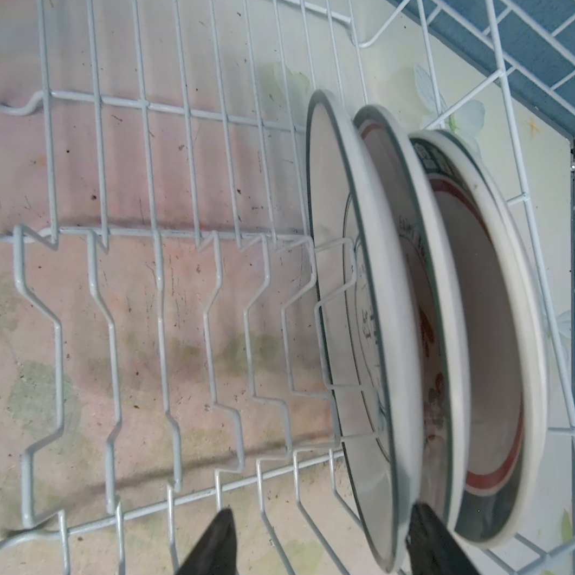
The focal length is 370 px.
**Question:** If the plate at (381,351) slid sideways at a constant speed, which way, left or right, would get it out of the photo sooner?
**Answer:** right

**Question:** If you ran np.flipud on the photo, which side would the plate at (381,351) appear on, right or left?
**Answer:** right

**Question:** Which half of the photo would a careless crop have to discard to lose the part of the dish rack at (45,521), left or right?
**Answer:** left

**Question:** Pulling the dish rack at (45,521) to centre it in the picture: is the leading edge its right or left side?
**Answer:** right

